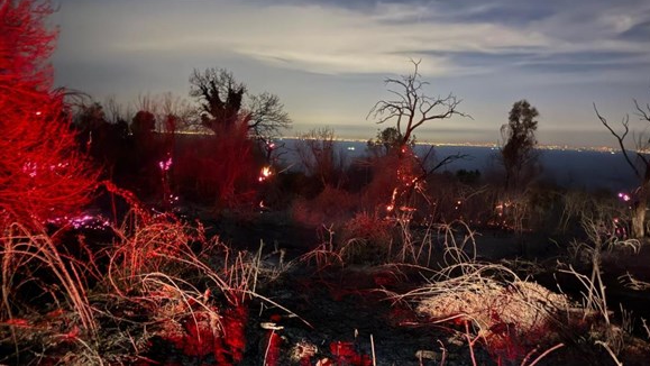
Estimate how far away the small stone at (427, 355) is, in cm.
633.2
